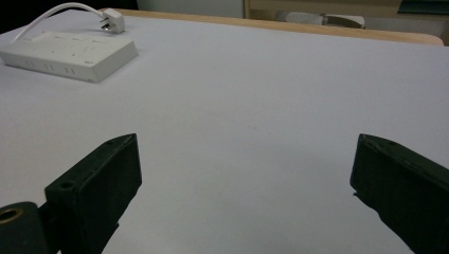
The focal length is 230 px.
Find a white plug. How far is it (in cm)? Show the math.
Location: (114, 19)
Endpoints: (104, 20), (124, 21)
Apparent size = √((124 − 104)² + (21 − 20)²) = 20 px
Actual size ≈ 3.6 cm
Distance = focal length × actual size / apparent size = 230 × 3.6 / 20 = 41.4 cm
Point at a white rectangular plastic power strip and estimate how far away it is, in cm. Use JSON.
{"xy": [79, 56], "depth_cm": 31.4}
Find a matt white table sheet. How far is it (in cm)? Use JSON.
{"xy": [247, 103], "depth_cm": 24.5}
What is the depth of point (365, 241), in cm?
13.5
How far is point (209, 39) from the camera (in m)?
0.380
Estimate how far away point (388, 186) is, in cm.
7.3
